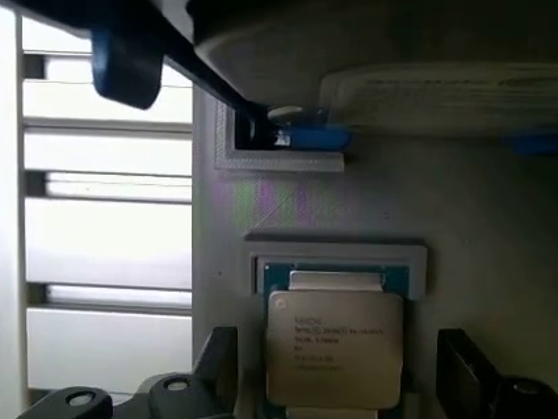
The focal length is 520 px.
I need the actual distance from the cpu at (335, 350) to the surface at (11, 229), not the on-screen one. Use inches.
4.6 inches

Distance from camera to the cpu at (335, 350): does it exceed 3.4 inches? (yes/no)
yes

From the viewpoint of this shot, is the surface at (155, 121) under 4.4 inches away? (yes/no)
no

Measure the surface at (155, 121) to the surface at (554, 277), straight line. Use inches.
5.5 inches

